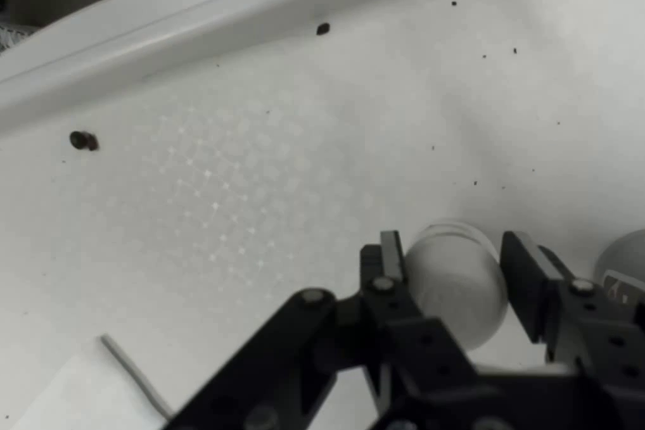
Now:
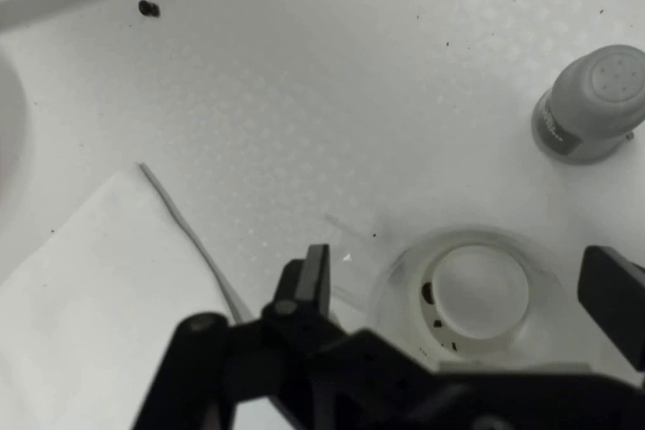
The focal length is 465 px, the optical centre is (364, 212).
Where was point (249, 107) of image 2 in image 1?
[230, 265]
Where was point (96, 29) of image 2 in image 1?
[21, 167]
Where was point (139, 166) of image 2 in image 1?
[101, 340]
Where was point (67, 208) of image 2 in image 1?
[19, 388]
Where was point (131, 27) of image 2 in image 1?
[65, 164]
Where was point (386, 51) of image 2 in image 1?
[399, 195]
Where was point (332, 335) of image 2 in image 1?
on the gripper
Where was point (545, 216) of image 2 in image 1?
hidden
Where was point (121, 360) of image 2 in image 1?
out of view
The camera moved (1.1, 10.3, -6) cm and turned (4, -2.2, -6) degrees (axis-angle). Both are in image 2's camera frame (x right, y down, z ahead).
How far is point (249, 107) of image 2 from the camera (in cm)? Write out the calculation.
In image 1: (230, 265)
Lens distortion: small
With the camera's turn undone = (230, 265) rotated by (-4, 2.2, 6) degrees = (241, 284)
Parallax in y = 284 - 107 = 177 px
Pixels from centre = 284 - 212 = 72 px
Depth = (focal length * move down - pixels from centre * move ahead) / parallax = (465 * 10.3 - 72 * (-6)) / 177 = (4789.5 - (-432)) / 177 = 5221.5 / 177 = 29.5 cm
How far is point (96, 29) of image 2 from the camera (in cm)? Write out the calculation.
In image 1: (21, 167)
Lens distortion: small
With the camera's turn undone = (21, 167) rotated by (-4, 2.2, 6) degrees = (55, 167)
Parallax in y = 167 - 29 = 138 px
Pixels from centre = 167 - 212 = -45 px
Depth = (focal length * move down - pixels from centre * move ahead) / parallax = (465 * 10.3 - (-45) * (-6)) / 138 = (4789.5 - 270) / 138 = 4519.5 / 138 = 32.8 cm
